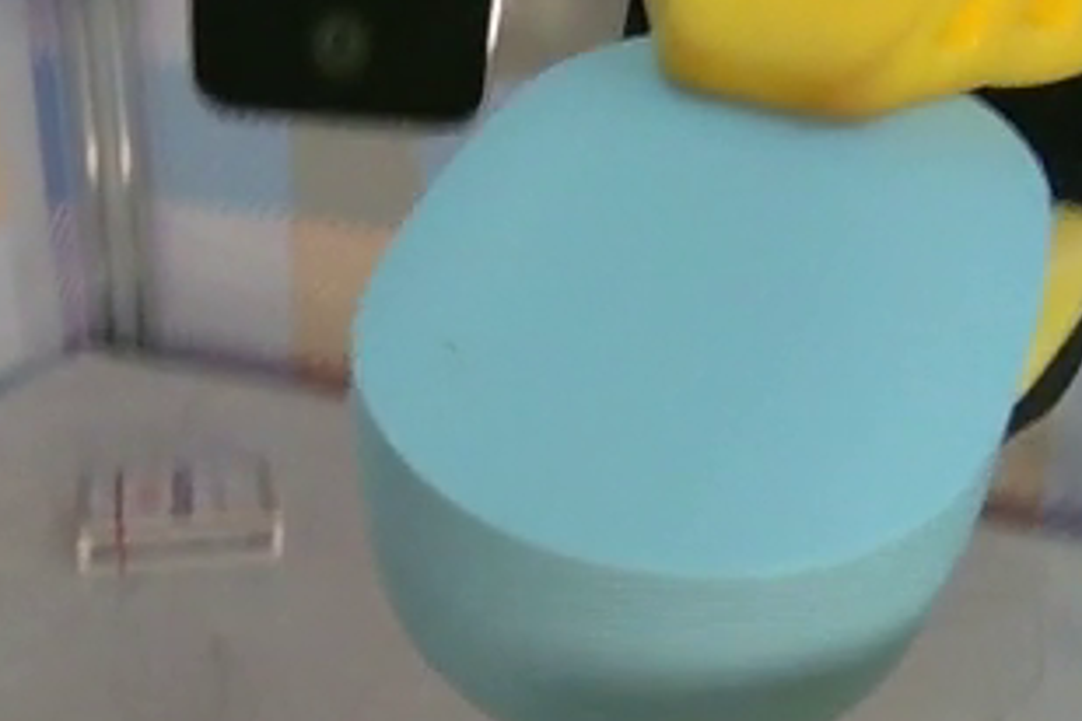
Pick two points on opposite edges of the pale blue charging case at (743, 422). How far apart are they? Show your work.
Real span ~ 3.6 cm
Opposite edges: (357, 354), (988, 465)
Apparent span = sqrt((988 - 357)**2 + (465 - 354)**2) = 641 px
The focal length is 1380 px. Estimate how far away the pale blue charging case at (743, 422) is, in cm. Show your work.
Depth = focal length * real span / apparent span = 1380 * 3.6 / 641 = 7.8 cm
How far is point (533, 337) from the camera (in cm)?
8.1
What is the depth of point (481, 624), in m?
0.08
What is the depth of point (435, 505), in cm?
7.7
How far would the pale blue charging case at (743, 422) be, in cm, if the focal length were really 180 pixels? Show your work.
Depth = focal length * real span / apparent span = 180 * 3.6 / 641 = 1.0 cm
